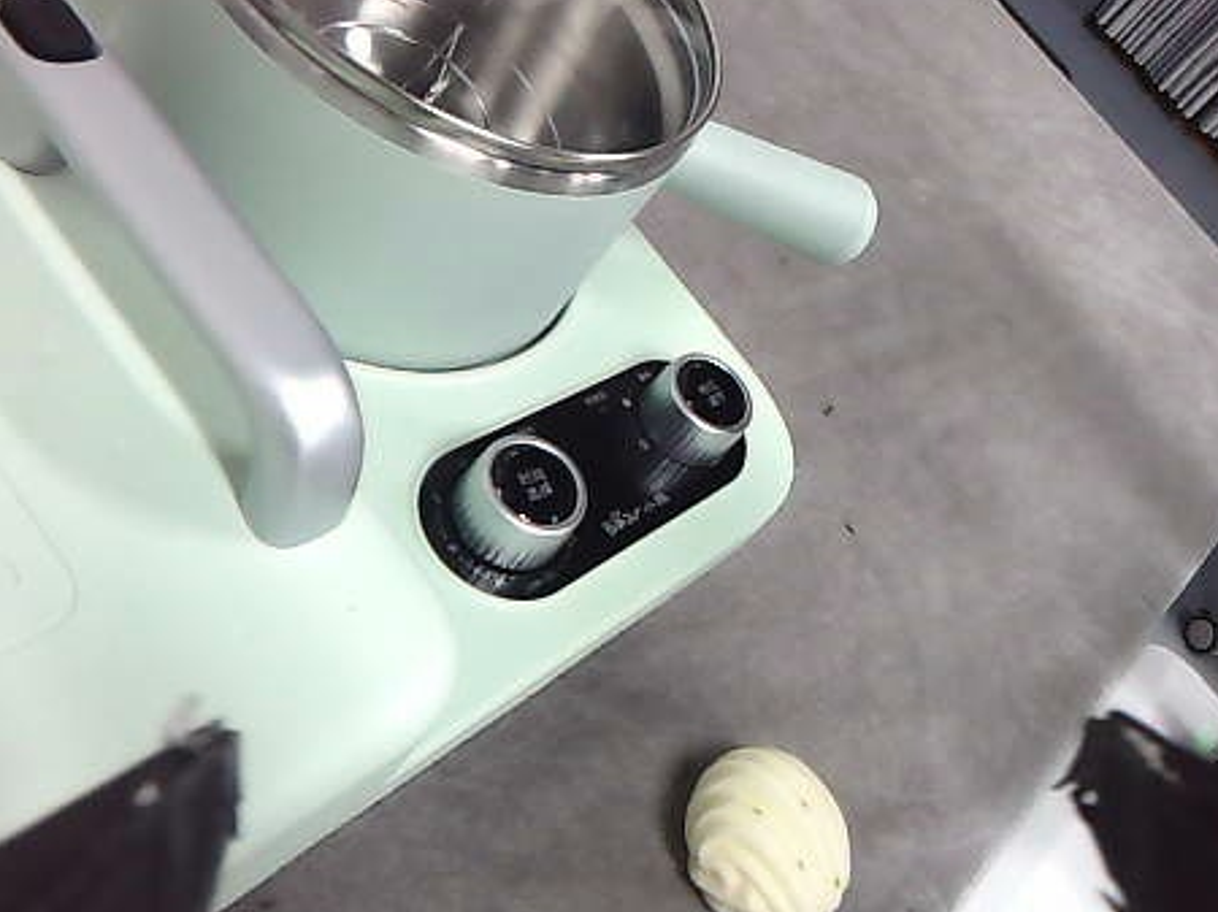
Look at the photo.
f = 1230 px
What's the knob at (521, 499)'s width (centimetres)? about 3.2 cm
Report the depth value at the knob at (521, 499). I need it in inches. about 13.0 in
